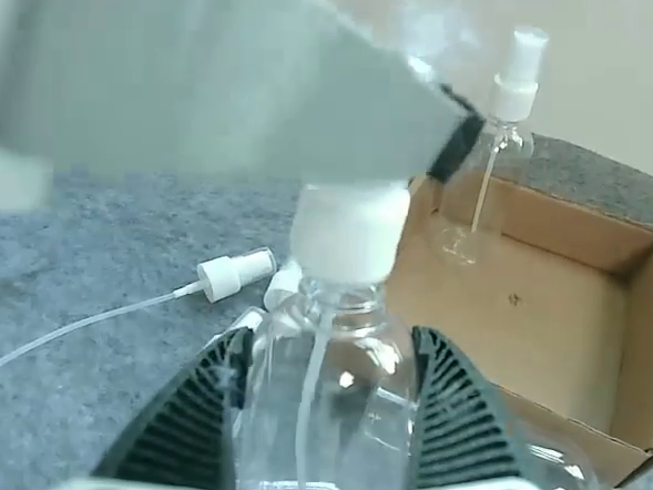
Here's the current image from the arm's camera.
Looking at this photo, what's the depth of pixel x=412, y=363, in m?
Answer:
0.108
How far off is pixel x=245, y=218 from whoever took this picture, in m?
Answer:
0.350
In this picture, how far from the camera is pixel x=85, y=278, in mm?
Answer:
300
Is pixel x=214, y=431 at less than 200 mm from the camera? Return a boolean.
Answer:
True
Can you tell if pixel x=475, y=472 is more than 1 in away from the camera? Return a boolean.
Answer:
True
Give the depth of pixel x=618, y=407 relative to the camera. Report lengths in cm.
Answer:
24.5
